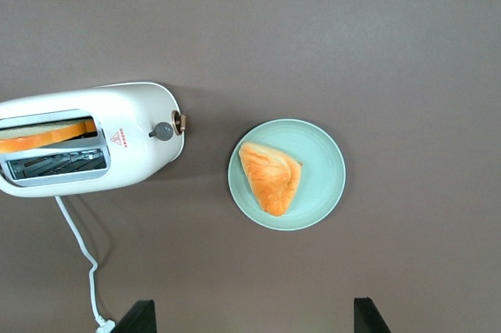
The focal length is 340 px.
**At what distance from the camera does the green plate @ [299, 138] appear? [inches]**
The green plate @ [299, 138] sits about 22.0 inches away.

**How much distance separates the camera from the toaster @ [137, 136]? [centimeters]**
It's 41.4 centimeters away.

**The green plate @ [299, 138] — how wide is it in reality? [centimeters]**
About 19.8 centimeters across.

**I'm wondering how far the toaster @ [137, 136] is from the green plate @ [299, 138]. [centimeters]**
It's about 25.5 centimeters.

